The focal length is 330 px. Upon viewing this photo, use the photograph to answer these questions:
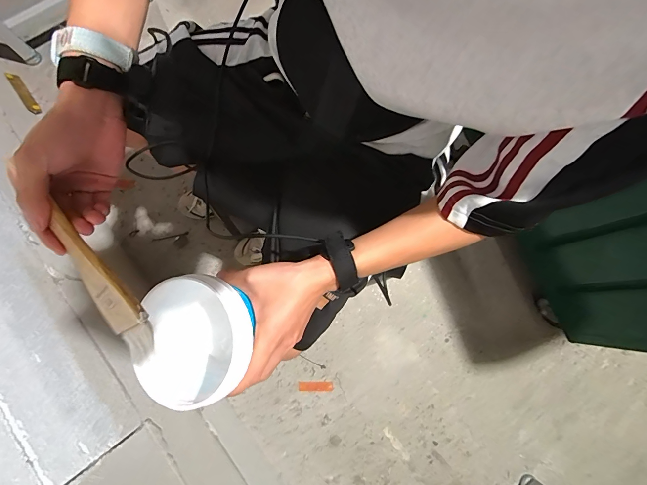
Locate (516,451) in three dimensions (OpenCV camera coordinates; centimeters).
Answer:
(47.2, 51.5, 83.6)

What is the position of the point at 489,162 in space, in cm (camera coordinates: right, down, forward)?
(17.4, -8.5, 35.3)

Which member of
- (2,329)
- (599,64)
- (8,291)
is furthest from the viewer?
(8,291)

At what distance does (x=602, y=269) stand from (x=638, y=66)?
62.7cm

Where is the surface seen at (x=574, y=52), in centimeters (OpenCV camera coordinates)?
(15.4, -11.7, 20.7)

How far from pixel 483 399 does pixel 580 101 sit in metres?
0.846

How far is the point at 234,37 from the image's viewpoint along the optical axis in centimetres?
45.8

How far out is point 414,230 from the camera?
13.77 inches

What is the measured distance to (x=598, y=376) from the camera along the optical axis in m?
0.863

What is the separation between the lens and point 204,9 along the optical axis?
1140 mm

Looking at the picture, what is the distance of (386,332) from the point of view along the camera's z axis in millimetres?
912

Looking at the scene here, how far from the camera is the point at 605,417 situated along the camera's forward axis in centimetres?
84.3

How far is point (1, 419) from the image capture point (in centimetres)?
31.6

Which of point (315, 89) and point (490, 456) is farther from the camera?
point (490, 456)

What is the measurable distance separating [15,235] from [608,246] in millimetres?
1094

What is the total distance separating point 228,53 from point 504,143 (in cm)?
38.5

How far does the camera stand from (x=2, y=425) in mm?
314

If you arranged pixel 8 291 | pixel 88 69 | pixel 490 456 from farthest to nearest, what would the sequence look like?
pixel 490 456 > pixel 8 291 > pixel 88 69

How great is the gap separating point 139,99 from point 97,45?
5.7 centimetres

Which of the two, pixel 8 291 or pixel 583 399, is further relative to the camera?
pixel 583 399

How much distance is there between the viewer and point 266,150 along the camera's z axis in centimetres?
50.5

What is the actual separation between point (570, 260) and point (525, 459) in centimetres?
50.1

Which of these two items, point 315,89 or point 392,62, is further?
point 315,89
